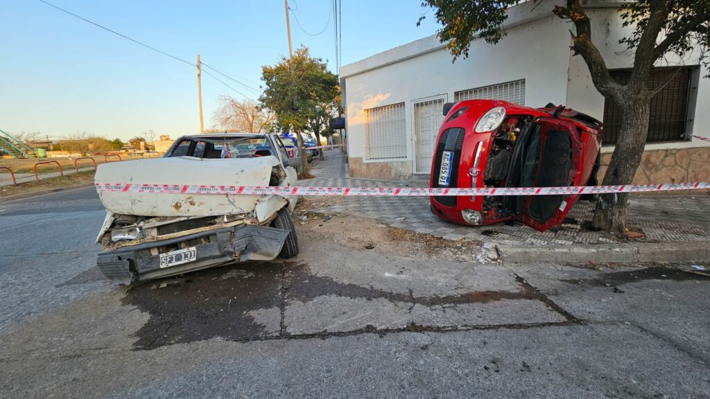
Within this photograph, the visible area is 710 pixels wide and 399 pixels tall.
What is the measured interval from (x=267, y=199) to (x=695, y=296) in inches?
165

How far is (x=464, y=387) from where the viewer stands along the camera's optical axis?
1.81m

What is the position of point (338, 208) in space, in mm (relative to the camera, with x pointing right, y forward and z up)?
(-377, 6879, -192)

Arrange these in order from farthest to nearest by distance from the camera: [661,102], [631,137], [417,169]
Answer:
[417,169], [661,102], [631,137]

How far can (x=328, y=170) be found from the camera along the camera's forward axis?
1560 cm

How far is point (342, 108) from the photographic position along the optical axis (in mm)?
27312

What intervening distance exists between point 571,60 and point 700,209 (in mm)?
3661

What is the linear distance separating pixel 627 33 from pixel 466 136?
5.85 m

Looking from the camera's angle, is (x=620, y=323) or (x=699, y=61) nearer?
(x=620, y=323)

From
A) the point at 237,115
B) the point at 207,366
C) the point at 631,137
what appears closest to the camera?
the point at 207,366

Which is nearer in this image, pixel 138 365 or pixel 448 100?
pixel 138 365

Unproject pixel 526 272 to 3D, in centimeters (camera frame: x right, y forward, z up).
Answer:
(192, 347, -82)

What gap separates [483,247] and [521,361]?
214 cm

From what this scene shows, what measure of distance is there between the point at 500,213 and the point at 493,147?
99 cm

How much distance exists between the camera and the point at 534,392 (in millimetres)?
1755

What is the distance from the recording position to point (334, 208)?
6828 millimetres

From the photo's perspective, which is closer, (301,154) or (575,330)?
(575,330)

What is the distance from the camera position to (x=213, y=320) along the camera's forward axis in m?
2.62

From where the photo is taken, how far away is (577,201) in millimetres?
6184

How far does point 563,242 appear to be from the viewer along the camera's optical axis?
13.2 ft

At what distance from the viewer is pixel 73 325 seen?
104 inches

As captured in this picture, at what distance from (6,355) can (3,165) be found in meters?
24.3

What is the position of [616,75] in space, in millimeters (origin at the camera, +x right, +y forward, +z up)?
(5822, 6902, 2768)
